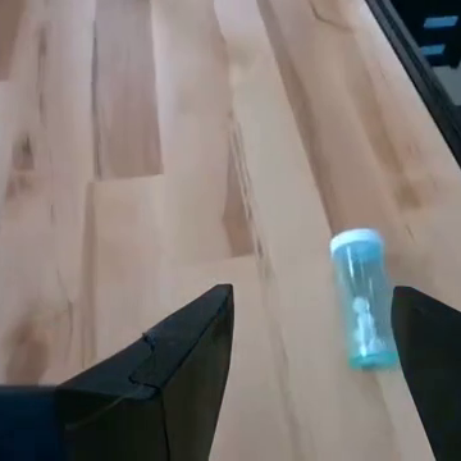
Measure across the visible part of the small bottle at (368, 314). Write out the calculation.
Actual size ≈ 6.5 cm
Edges: (354, 229), (377, 367)
Apparent size = √((377 − 354)² + (367 − 229)²) = 140 px
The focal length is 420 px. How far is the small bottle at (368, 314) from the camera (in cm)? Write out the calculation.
Depth = focal length × actual size ÷ apparent size = 420 × 6.5 ÷ 140 = 19.5 cm
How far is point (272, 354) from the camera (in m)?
0.192
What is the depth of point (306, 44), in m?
0.319
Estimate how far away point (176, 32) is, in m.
0.319
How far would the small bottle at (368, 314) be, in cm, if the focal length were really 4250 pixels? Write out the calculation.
Depth = focal length × actual size ÷ apparent size = 4250 × 6.5 ÷ 140 = 197.3 cm
